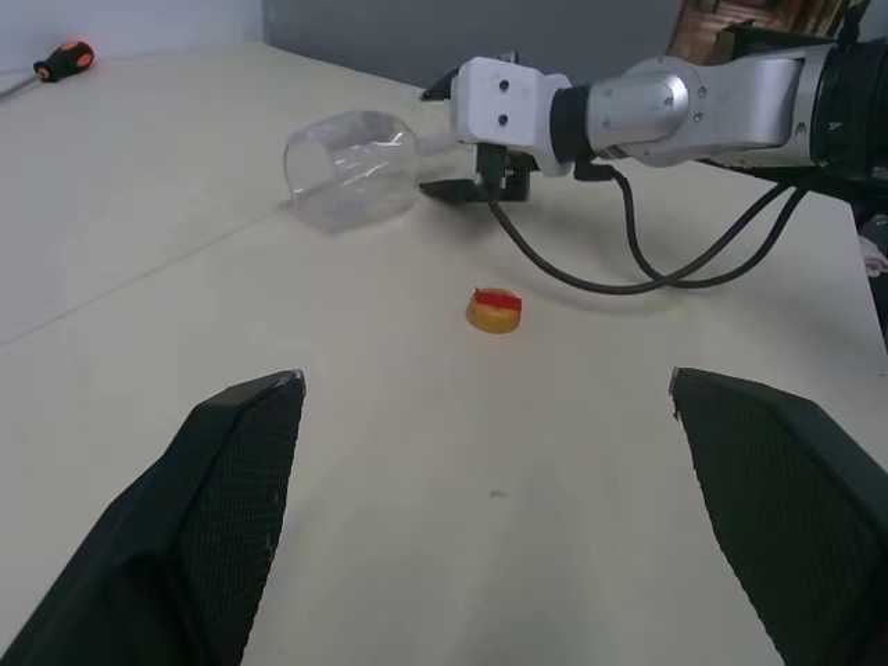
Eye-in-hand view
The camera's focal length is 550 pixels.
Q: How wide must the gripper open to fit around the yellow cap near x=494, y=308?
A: 27 millimeters.
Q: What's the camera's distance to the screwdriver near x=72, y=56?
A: 566 millimeters.
